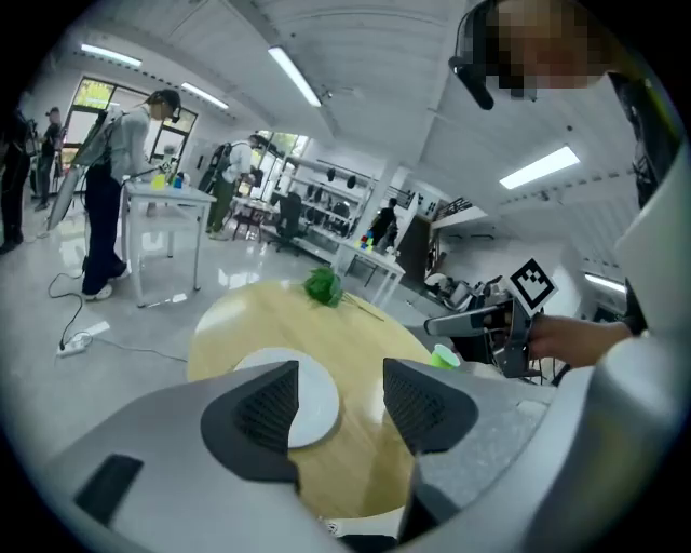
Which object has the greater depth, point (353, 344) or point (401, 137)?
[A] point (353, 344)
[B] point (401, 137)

B

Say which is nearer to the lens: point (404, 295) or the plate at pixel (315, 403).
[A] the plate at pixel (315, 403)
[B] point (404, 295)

A

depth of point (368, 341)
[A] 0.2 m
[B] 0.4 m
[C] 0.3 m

B

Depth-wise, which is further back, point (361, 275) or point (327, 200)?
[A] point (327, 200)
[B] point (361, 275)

B

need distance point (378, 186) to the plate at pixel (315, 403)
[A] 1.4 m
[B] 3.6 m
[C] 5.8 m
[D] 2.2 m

B

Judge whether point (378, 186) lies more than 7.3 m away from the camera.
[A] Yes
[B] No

B

